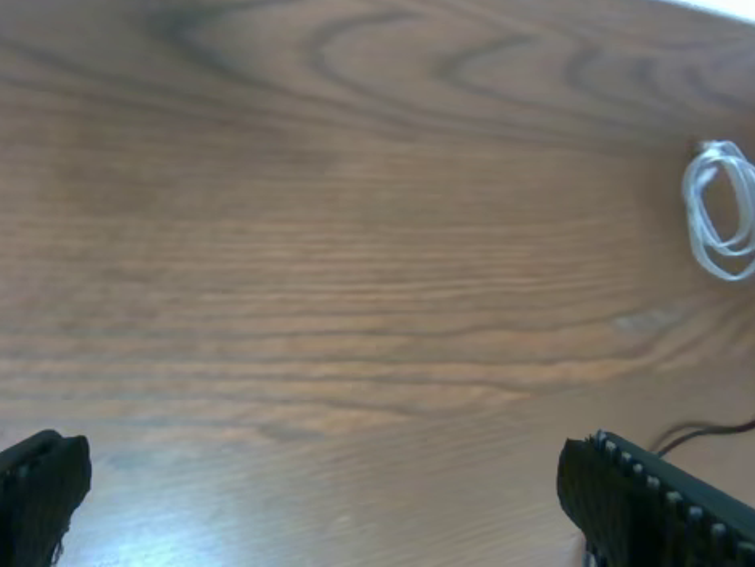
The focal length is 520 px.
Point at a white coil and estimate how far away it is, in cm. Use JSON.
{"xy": [754, 238], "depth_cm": 52.3}
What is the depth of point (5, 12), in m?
0.273
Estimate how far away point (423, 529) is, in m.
0.342
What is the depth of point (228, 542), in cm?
29.2
